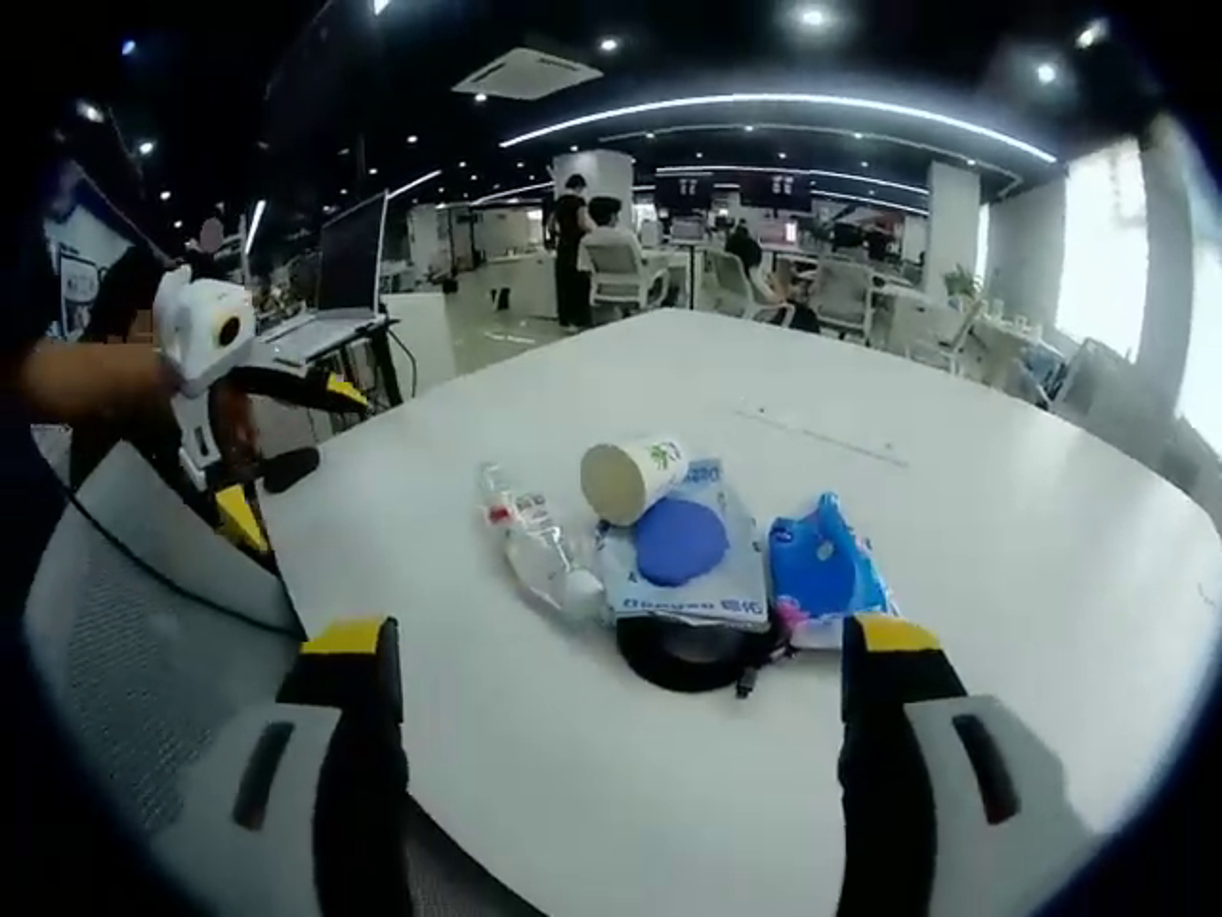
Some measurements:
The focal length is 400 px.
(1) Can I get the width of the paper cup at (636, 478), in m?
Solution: Approximately 0.06 m.
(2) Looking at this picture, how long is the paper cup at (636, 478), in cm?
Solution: 9 cm.
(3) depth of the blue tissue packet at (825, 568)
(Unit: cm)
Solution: 27 cm or so.
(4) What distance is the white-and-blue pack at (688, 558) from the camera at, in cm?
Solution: The depth is 29 cm.
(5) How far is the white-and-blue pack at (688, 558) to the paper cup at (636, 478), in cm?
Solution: Approximately 7 cm.
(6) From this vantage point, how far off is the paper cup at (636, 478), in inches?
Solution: Roughly 12 in from the viewpoint.
